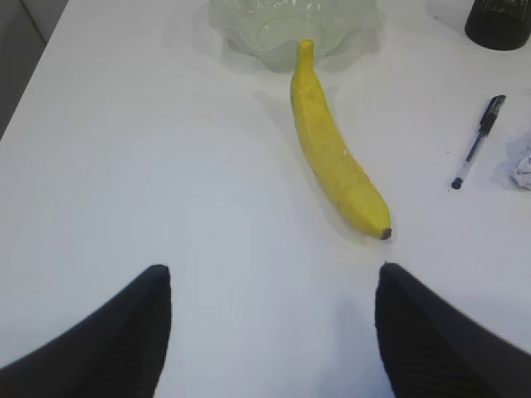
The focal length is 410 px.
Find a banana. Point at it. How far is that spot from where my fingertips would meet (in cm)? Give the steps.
Where the fingertips would meet: pixel (273, 292), depth ~ 12.0 cm
Banana: pixel (336, 154), depth ~ 39.1 cm
Forward = object depth - fingertip depth = 39.1 - 12.0 = 27.1 cm
Right of the fingertips ~ 6.6 cm
Down from the fingertips ~ -6.1 cm
Total distance = sqrt(forward**2 + right**2 + down**2) = sqrt(27.1**2 + 6.6**2 + (-6.1)**2) = 28.6 cm
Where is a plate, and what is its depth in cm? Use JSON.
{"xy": [249, 28], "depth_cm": 56.2}
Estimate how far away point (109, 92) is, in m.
0.505
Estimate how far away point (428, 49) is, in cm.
53.6
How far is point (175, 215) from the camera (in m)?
0.398
